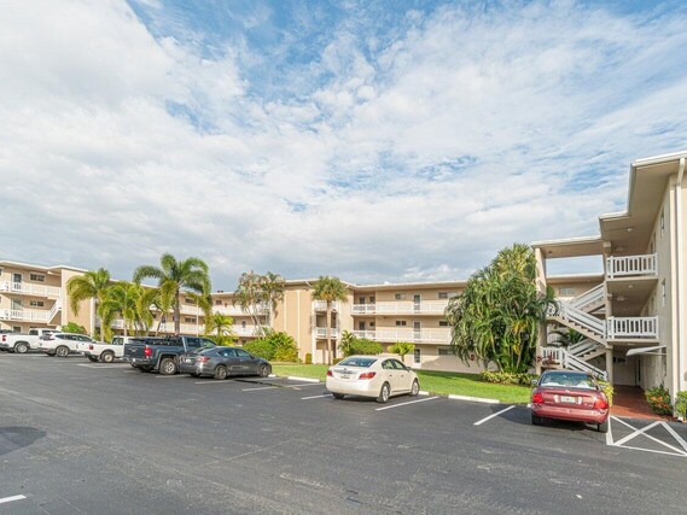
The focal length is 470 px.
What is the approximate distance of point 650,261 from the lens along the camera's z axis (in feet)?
65.4

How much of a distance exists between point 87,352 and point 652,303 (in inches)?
1210

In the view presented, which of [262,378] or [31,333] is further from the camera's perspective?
[31,333]

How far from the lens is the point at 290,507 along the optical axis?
547 centimetres

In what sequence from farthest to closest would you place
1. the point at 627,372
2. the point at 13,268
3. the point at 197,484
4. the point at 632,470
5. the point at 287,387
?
the point at 13,268 → the point at 627,372 → the point at 287,387 → the point at 632,470 → the point at 197,484

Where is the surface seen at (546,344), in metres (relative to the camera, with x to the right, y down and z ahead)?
(11.75, 5.05, 27.33)

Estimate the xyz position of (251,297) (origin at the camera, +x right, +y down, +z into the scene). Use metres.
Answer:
(-8.91, 3.88, 45.42)

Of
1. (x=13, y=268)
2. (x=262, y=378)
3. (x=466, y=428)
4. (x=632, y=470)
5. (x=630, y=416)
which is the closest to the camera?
(x=632, y=470)

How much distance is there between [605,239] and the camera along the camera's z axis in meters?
24.4

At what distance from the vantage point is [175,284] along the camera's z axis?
113 ft

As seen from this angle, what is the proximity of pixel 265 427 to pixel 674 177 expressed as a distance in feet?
50.6

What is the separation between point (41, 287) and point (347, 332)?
28.5m

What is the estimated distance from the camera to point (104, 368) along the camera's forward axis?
77.1 feet

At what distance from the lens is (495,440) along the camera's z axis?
979cm

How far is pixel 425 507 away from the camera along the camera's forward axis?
18.6ft

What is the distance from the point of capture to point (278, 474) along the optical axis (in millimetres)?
6705

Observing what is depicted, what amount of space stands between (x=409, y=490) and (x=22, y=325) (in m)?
47.7

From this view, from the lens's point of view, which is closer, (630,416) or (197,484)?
(197,484)

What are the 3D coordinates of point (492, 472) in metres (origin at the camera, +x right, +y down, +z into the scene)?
(2.30, 3.34, 7.32)

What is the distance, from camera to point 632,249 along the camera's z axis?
27.0 metres

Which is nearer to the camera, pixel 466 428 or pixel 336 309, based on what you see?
pixel 466 428

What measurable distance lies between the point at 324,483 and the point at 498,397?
42.4 ft

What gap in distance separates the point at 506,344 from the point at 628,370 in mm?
13048
